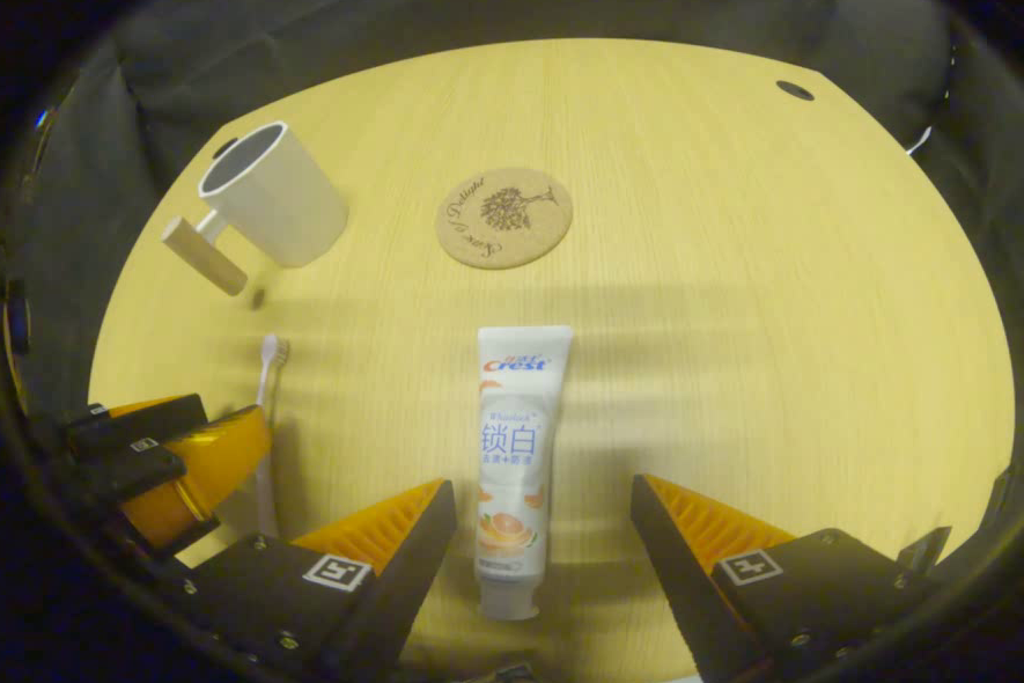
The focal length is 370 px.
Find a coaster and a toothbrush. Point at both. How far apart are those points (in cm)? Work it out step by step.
Coaster: pixel (503, 217), depth ≈ 21.9 cm
Toothbrush: pixel (272, 350), depth ≈ 18.5 cm
Offset across the image ≈ 17.2 cm
Depth offset = 21.9 − 18.5 = 3.4 cm
Total distance = √(offset across the image² + depth offset²) = √(17.2² + 3.4²) = 17.5 cm
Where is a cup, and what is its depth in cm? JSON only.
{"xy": [267, 190], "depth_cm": 15.5}
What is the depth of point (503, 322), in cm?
19.4
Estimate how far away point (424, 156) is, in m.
0.255
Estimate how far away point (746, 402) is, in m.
0.166
